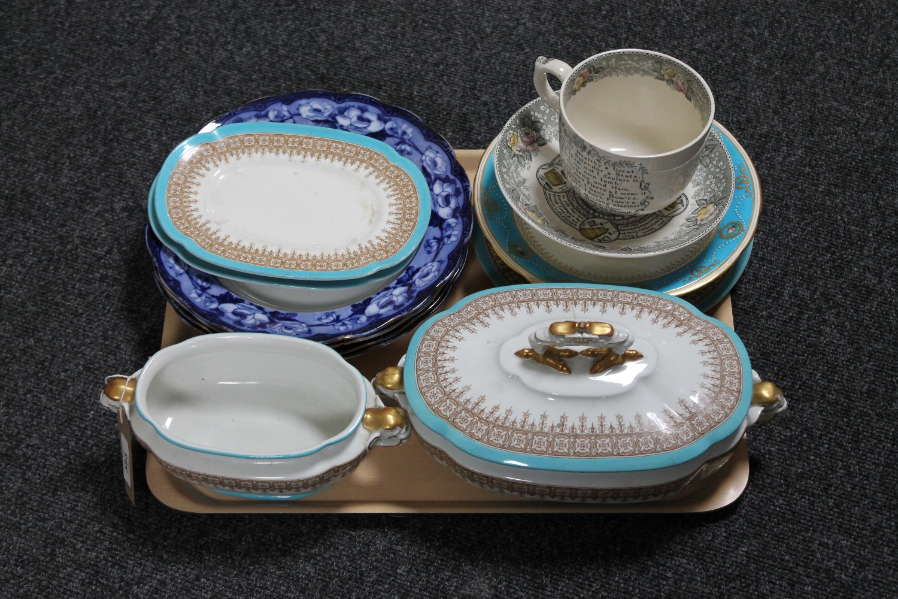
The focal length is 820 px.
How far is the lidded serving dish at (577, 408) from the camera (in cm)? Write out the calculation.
Edges: (403, 377), (753, 379)
Actual size ~ 24.1 cm
Apparent size = sqrt((753 - 403)**2 + (379 - 377)**2) = 350 px
Distance = focal length * actual size / apparent size = 820 * 24.1 / 350 = 56.5 cm
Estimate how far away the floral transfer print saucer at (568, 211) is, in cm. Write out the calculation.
Edges: (495, 159), (730, 202)
Actual size ~ 21.4 cm
Apparent size = sqrt((730 - 495)**2 + (202 - 159)**2) = 239 px
Distance = focal length * actual size / apparent size = 820 * 21.4 / 239 = 73.4 cm
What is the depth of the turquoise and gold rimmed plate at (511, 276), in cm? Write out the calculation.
Edges: (476, 255), (744, 268)
Actual size ~ 24.4 cm
Apparent size = sqrt((744 - 476)**2 + (268 - 255)**2) = 268 px
Distance = focal length * actual size / apparent size = 820 * 24.4 / 268 = 74.7 cm
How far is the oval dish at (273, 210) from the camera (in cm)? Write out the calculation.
Edges: (152, 189), (430, 212)
Actual size ~ 25.7 cm
Apparent size = sqrt((430 - 152)**2 + (212 - 189)**2) = 279 px
Distance = focal length * actual size / apparent size = 820 * 25.7 / 279 = 75.5 cm
